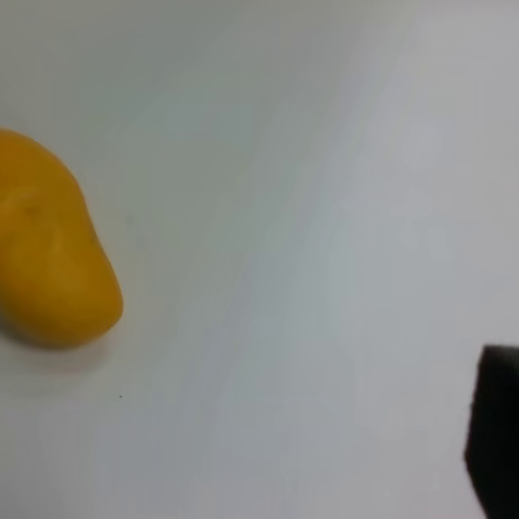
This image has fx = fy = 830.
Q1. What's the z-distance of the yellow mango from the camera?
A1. 31.3 centimetres

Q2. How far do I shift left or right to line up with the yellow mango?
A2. 5.0 centimetres left

